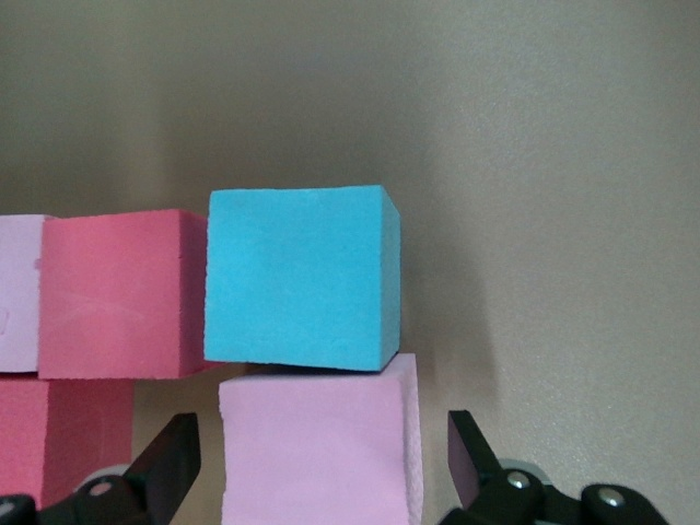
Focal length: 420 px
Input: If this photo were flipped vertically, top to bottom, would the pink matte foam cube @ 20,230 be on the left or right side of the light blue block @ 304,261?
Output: Left
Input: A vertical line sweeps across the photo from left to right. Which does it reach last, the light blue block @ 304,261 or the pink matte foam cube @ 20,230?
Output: The light blue block
